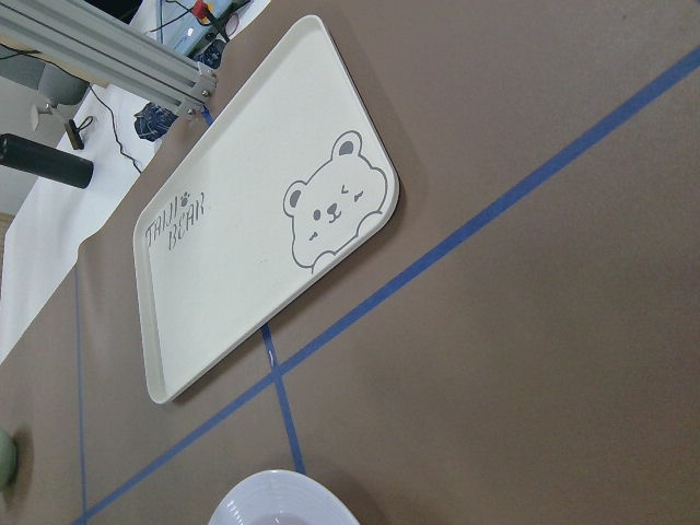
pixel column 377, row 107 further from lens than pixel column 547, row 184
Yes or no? yes
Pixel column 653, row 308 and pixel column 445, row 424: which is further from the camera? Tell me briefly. It would be pixel column 445, row 424.
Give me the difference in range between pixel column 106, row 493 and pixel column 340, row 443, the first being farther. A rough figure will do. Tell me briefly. 9 inches, approximately.
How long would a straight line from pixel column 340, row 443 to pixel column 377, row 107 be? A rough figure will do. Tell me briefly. 11 inches or so.
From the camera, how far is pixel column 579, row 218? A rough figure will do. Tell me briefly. Roughly 12 inches.
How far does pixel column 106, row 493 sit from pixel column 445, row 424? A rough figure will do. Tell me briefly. Roughly 19 inches.
